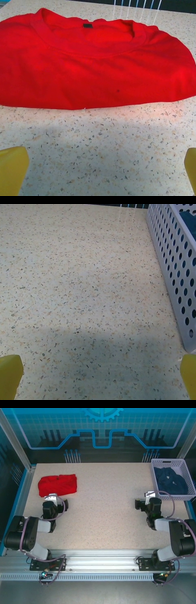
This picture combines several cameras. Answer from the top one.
Estimate depth: the point at [146, 36]. Give it in inches.

approximately 9.7 inches

What's the camera's distance to the t-shirt at [83, 65] (inches)?

approximately 7.3 inches

What's the distance to the point at [154, 114] from the camera position (inches)?

approximately 7.5 inches

